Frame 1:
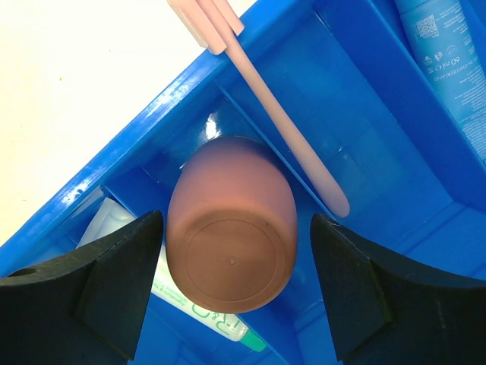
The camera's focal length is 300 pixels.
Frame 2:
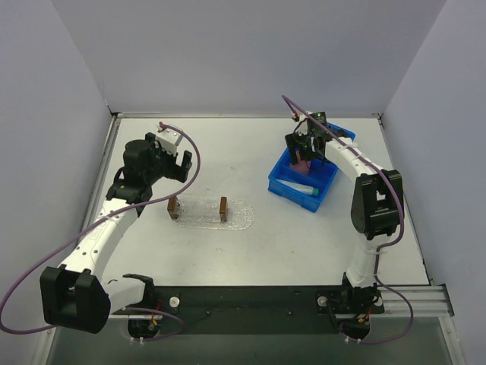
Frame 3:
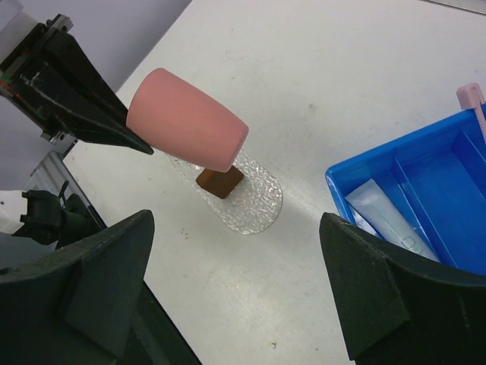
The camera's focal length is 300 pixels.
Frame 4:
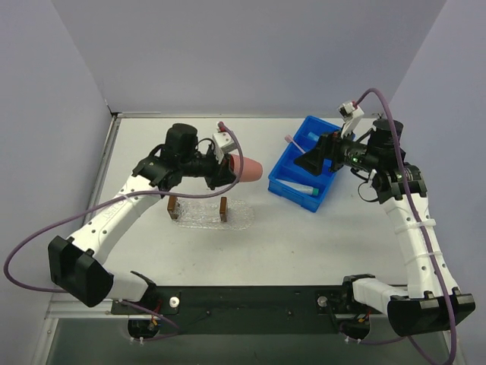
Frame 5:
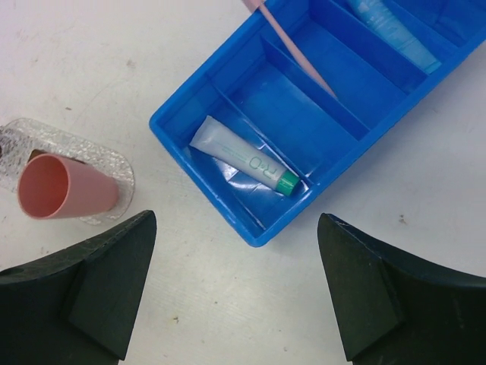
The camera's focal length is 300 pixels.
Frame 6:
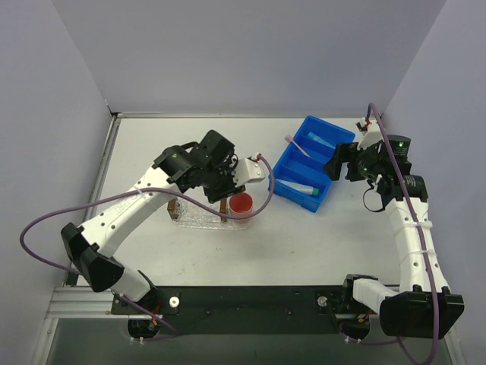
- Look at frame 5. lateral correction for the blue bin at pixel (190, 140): left
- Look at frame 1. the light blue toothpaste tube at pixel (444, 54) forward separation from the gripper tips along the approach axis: 9.3cm
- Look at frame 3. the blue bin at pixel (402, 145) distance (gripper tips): 30.4cm
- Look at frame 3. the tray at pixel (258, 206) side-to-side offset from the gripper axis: 3.2cm right
